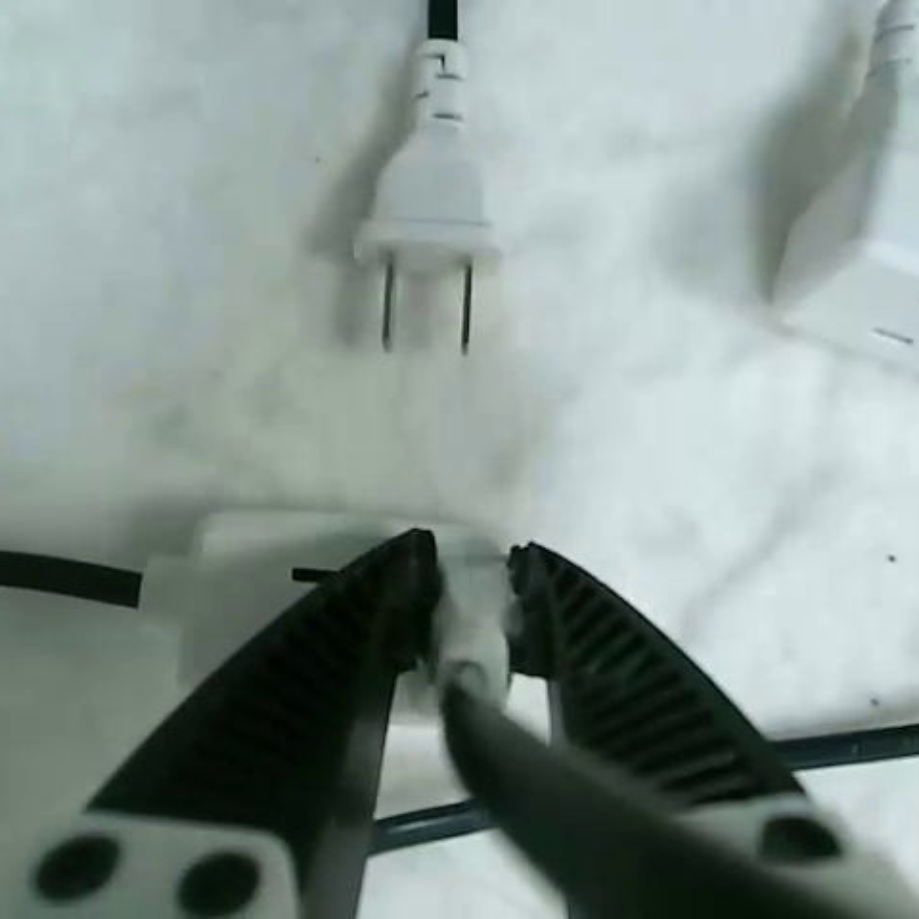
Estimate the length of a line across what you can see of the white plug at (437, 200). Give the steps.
Actual span ~ 1.8 cm
Opposite edges: (379, 182), (487, 216)
Apparent span = sqrt((487 - 379)**2 + (216 - 182)**2) = 113 px
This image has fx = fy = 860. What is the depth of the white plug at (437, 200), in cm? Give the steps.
Depth = focal length * actual span / apparent span = 860 * 1.8 / 113 = 13.7 cm
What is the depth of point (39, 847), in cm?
7.3
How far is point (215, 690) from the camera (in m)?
0.099
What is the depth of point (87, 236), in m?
0.137
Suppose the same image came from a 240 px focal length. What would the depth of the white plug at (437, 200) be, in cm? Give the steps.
Depth = focal length * actual span / apparent span = 240 * 1.8 / 113 = 3.8 cm
